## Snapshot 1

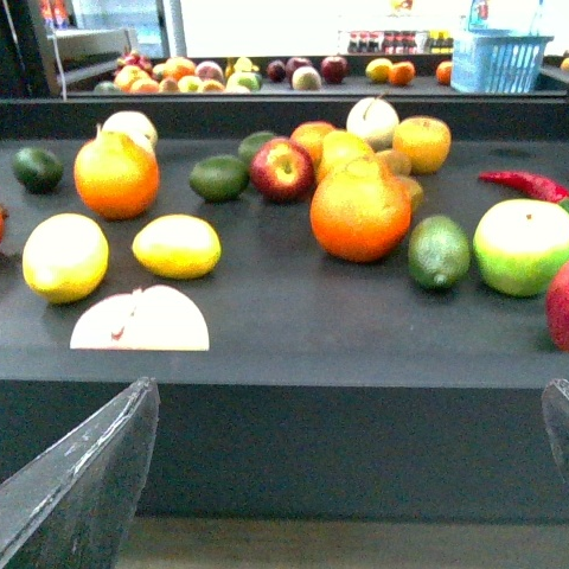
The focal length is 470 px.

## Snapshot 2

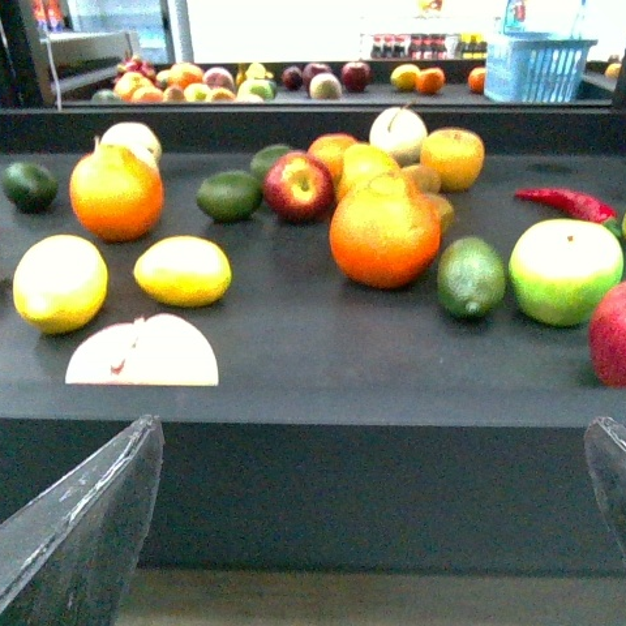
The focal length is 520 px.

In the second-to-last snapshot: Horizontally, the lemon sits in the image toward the left.
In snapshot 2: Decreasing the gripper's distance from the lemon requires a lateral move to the left.
